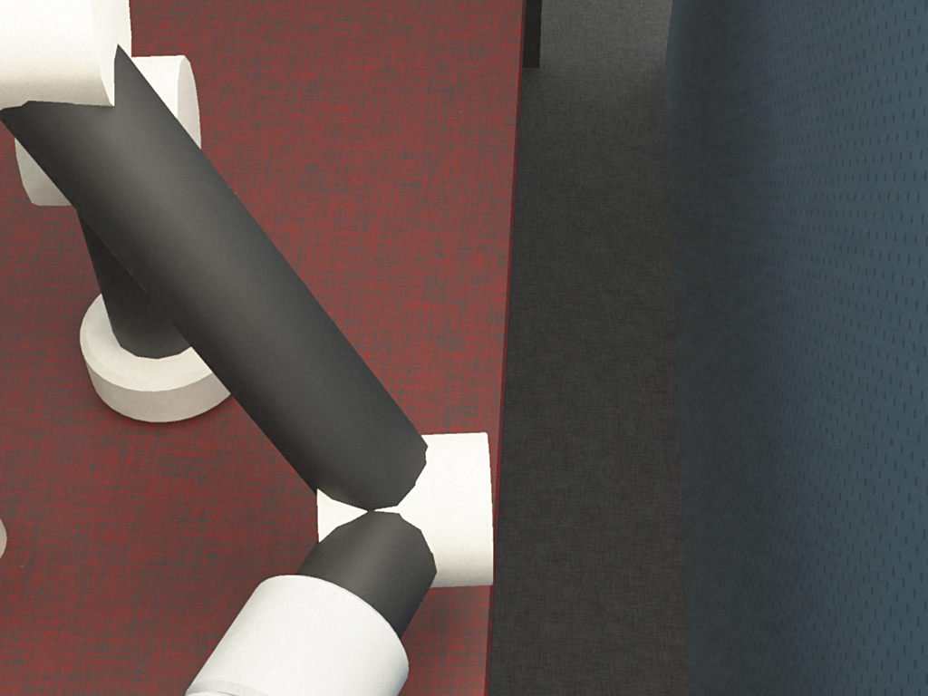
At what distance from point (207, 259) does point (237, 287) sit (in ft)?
0.055

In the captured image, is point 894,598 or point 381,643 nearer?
point 381,643

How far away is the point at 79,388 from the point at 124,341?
0.055 metres

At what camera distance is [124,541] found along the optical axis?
2.477ft

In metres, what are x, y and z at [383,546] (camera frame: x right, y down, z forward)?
(-0.033, 0.081, 0.608)

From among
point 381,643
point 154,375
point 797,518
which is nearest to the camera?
point 381,643

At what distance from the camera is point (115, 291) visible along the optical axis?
29.40 inches

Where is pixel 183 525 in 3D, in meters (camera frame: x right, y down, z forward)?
(-0.143, 0.090, 0.761)

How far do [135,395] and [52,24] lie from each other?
1.028 ft

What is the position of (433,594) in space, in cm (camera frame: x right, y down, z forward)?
(-1.5, 12.2, 73.4)

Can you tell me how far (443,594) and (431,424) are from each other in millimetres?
104

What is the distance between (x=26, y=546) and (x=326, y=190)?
287mm

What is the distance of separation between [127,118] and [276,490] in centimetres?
28.8

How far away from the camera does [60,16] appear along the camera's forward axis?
499 mm

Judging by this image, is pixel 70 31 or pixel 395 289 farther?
pixel 395 289

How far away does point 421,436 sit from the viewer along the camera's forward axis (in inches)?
25.43

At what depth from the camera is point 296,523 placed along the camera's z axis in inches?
29.96

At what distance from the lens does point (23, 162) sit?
665mm

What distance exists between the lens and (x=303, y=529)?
2.488 feet

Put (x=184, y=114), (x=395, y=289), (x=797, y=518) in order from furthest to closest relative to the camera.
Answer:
(x=797, y=518) > (x=395, y=289) > (x=184, y=114)

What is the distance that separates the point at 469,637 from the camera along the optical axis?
71.9cm

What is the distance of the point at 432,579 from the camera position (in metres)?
0.627
